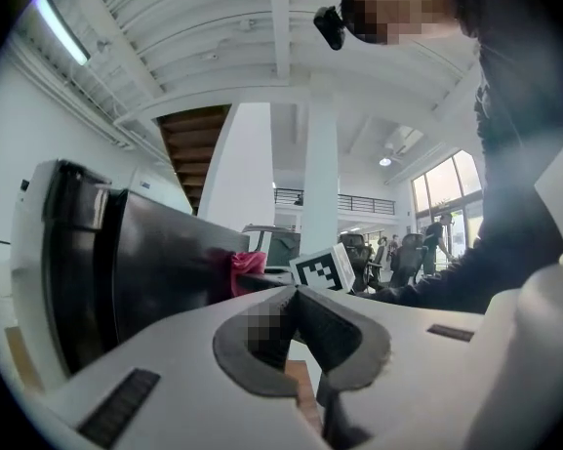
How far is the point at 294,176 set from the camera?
7.076 m

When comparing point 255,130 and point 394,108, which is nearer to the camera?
point 394,108

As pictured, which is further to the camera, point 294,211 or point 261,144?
point 294,211

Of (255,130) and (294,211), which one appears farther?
(294,211)

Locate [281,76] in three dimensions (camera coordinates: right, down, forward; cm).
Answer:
(-3.3, -146.7, 105.8)

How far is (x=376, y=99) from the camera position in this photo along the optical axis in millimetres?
1031

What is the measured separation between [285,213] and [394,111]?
603.8 centimetres

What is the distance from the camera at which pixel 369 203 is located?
21.237 ft

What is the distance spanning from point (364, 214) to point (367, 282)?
5516mm

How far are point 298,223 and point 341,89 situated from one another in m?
6.090

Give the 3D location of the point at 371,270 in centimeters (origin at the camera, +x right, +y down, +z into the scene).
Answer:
(130.8, 70.1, 191.1)

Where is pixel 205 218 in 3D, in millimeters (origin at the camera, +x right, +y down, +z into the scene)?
(-656, -52, 1207)

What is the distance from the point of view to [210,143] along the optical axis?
2.056m

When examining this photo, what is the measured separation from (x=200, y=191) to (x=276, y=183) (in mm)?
4824

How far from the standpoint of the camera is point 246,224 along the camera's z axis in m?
2.324

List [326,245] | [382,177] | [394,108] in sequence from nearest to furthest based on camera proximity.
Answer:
1. [326,245]
2. [394,108]
3. [382,177]

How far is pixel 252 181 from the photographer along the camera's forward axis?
2.349 meters

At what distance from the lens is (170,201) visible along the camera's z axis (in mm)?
3678

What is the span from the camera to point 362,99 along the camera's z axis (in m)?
1.046

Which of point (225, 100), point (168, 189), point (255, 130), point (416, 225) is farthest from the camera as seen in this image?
point (416, 225)

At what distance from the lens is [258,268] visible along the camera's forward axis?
0.875ft

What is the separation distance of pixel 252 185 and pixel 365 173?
6377mm

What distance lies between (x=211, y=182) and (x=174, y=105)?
4.435 ft
